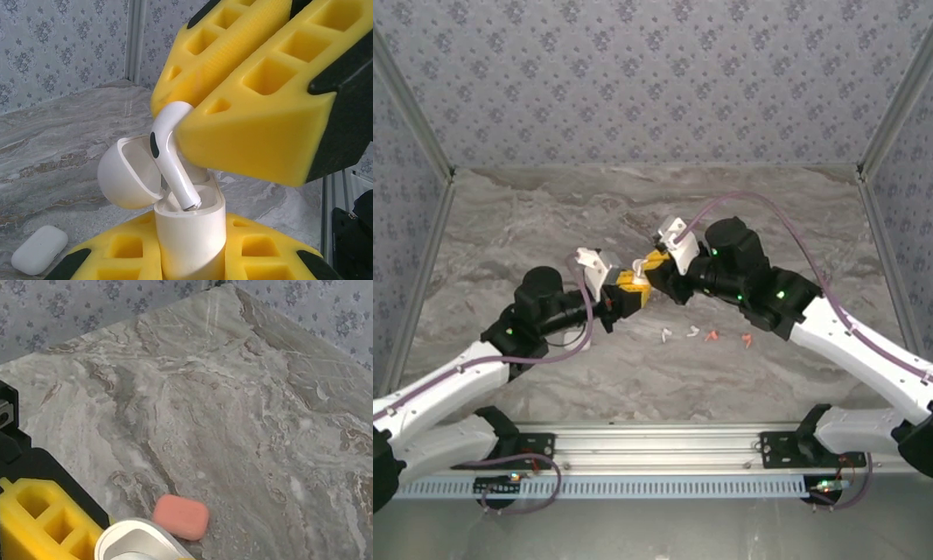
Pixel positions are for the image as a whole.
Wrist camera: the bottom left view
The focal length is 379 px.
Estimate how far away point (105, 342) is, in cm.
65.8
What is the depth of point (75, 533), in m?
0.123
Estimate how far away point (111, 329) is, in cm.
68.2
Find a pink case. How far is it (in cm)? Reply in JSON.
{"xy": [181, 517], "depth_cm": 40.8}
